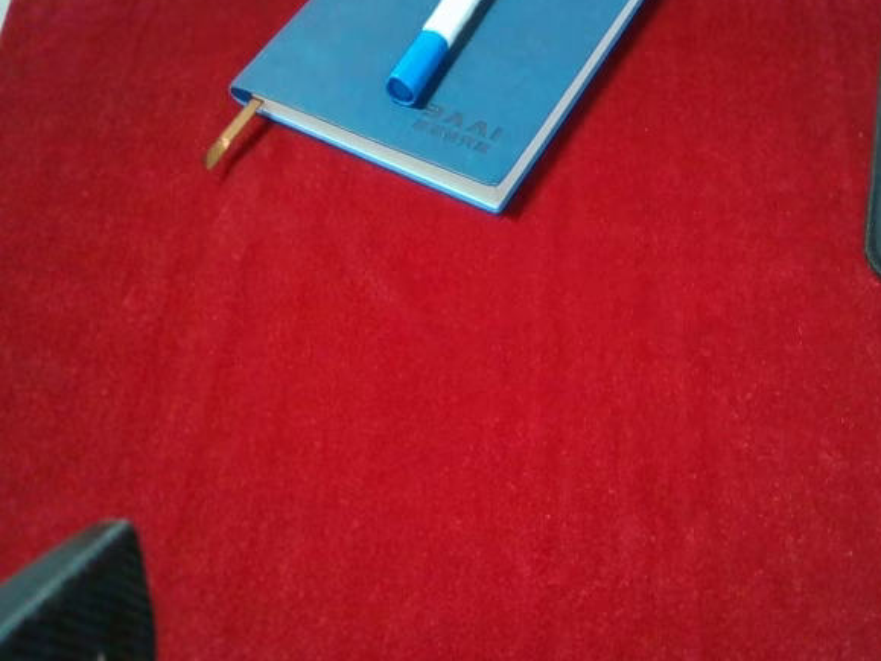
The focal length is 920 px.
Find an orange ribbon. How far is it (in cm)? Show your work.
Position in the image: (232, 136)
Edges: (206, 165), (257, 97)
Size in the image = √((257 − 206)² + (165 − 97)²) = 85 px
Real size ≈ 4.4 cm
Depth = focal length × real size / size in the image = 920 × 4.4 / 85 = 47.6 cm
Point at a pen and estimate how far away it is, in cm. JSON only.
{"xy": [442, 41], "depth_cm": 46.6}
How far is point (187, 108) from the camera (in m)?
0.508
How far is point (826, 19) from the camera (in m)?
0.513
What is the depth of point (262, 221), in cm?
46.6
